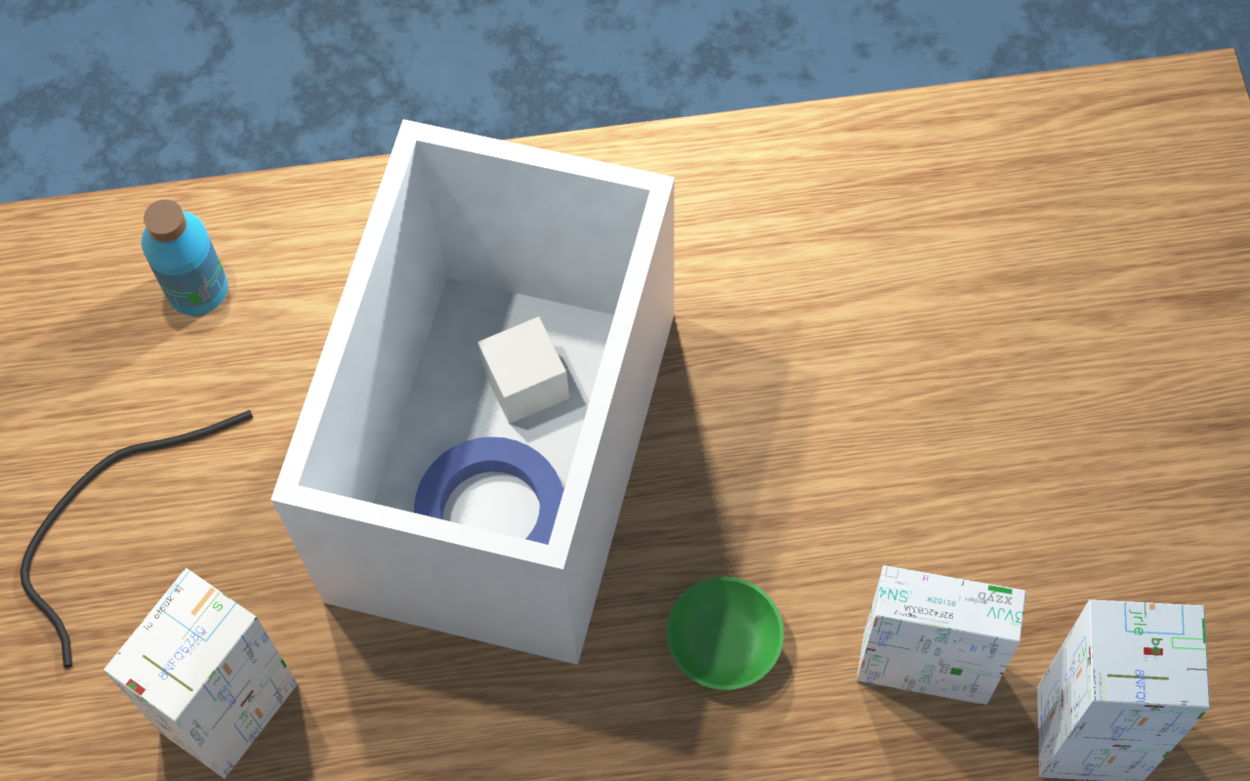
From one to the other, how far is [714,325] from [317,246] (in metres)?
0.332

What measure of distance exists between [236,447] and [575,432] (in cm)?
26.6

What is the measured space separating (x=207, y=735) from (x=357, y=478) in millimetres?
219

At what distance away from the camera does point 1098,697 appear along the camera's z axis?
1.299 m

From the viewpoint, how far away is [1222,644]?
152.6 cm

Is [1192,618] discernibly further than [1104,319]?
No

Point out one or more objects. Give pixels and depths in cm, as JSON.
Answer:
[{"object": "box", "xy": [203, 673], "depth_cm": 136.4}]

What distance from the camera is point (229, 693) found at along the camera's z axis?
55.67 inches

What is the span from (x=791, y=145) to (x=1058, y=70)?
238 mm

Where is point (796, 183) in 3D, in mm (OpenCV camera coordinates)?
(142, -171, 1693)

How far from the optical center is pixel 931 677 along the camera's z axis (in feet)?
4.840

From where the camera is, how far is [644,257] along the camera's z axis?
1.421 m

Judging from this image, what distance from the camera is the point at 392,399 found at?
5.145ft

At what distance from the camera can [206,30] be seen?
2698 mm

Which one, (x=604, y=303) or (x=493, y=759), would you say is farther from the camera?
(x=604, y=303)

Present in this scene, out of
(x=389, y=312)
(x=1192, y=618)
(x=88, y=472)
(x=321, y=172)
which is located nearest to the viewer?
(x=1192, y=618)

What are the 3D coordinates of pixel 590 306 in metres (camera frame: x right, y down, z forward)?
(-0.028, -0.068, 1.641)

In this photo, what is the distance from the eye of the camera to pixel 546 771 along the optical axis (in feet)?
4.918
